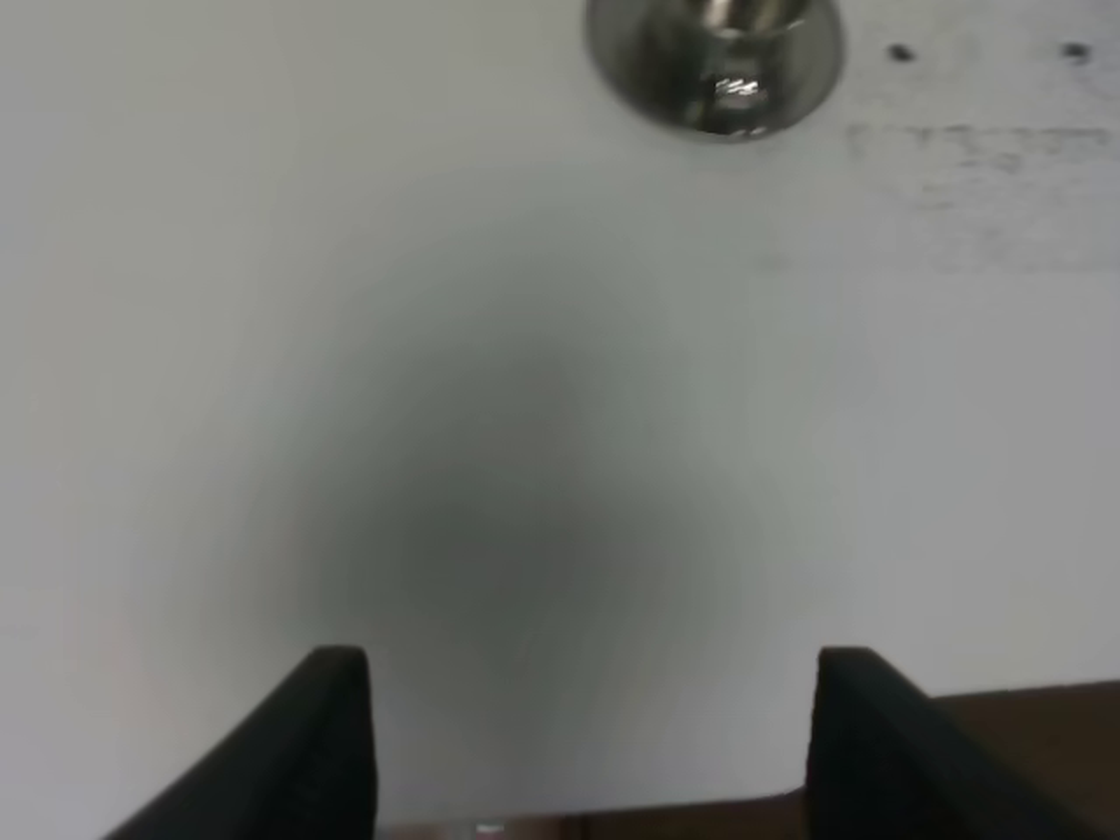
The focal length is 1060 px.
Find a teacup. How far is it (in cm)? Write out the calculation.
Location: (716, 51)
Edge pixels: (597, 70), (840, 70)
Size in the image = 840 − 597 = 243 px
Actual size ≈ 9.4 cm
Distance from the camera = focal length × actual size ÷ size in the image = 1060 × 9.4 ÷ 243 = 41.0 cm
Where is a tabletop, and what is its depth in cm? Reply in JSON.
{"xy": [524, 403], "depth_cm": 36.0}
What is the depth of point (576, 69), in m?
0.417
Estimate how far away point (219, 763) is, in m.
0.092
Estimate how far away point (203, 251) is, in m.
0.370
